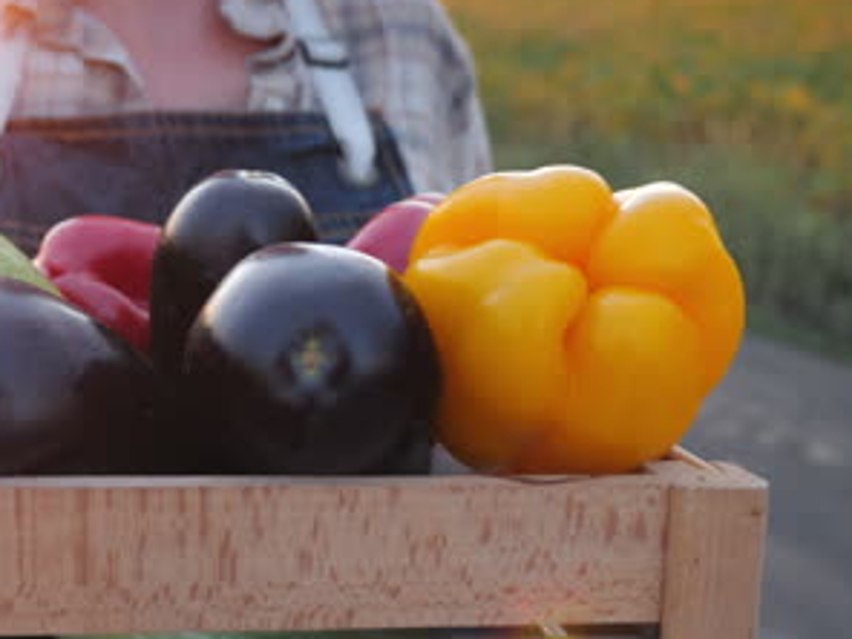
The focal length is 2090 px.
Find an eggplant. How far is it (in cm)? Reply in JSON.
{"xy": [1, 387], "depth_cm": 65.8}
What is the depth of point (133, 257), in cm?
88.7
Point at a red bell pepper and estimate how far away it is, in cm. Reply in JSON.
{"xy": [105, 269], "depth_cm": 87.3}
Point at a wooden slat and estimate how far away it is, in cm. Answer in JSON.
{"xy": [174, 554], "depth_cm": 63.4}
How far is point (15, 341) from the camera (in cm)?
66.3
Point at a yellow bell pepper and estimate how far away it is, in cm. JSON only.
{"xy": [574, 318], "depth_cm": 69.1}
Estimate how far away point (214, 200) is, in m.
0.74
